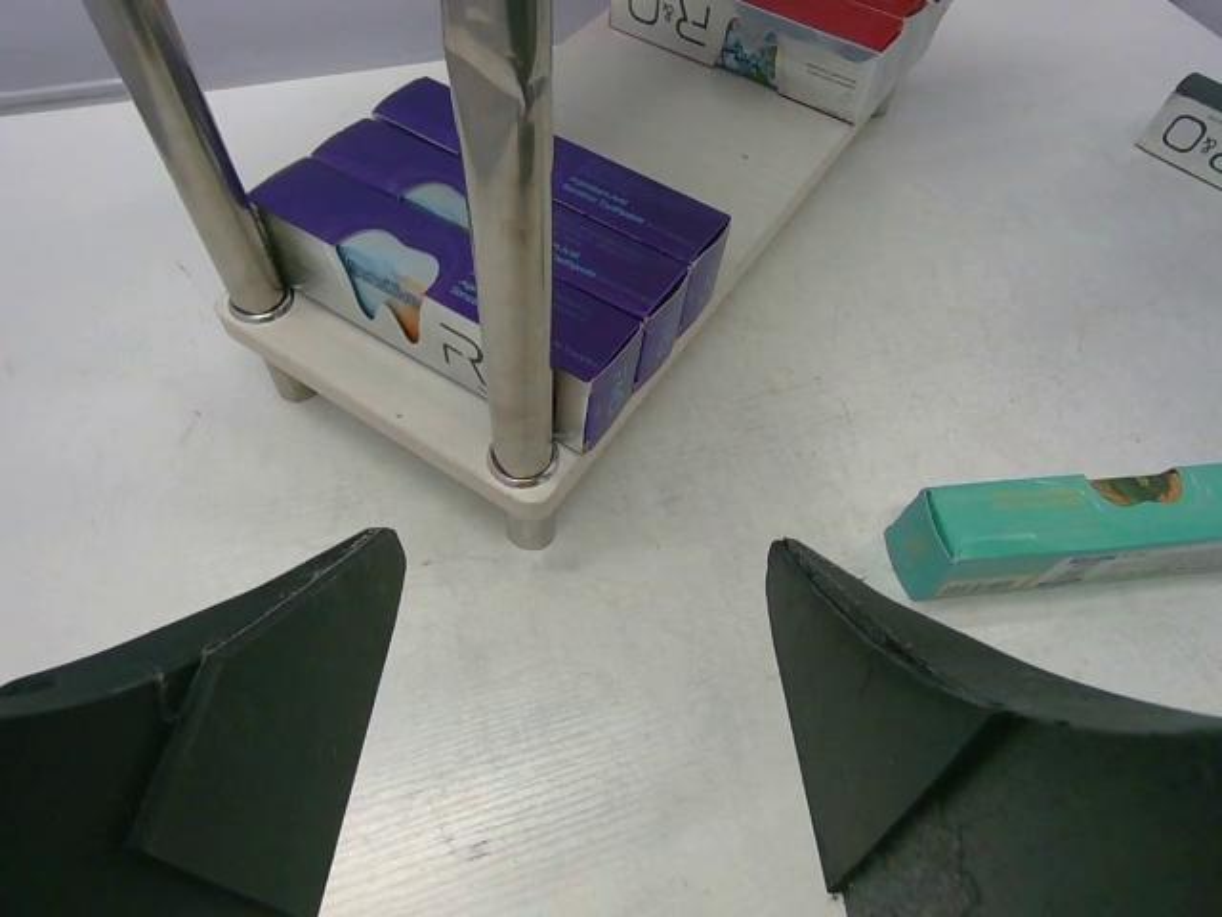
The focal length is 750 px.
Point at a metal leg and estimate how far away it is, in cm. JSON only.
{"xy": [527, 533], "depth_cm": 35.1}
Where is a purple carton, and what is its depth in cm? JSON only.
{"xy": [388, 266], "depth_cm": 31.2}
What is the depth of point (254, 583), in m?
0.352
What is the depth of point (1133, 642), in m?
0.360
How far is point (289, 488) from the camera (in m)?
0.380
